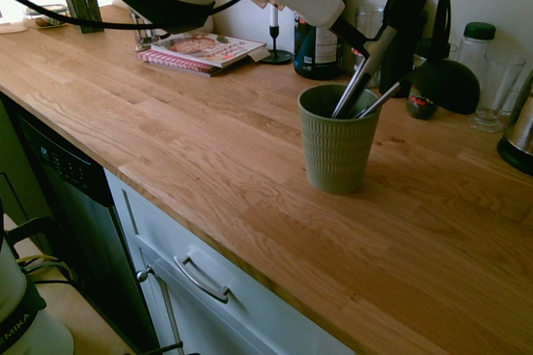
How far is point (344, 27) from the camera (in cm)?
52.5
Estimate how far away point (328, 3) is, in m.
0.437
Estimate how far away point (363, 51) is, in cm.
54.4
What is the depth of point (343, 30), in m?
0.526
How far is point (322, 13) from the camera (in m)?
0.440
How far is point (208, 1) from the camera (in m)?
0.427
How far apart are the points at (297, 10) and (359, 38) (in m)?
0.130
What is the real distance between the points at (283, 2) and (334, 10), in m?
0.060
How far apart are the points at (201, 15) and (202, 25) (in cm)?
1.6
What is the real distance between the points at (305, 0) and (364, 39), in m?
0.134
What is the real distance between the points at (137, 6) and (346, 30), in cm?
27.1
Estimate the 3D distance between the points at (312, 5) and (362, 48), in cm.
13.3
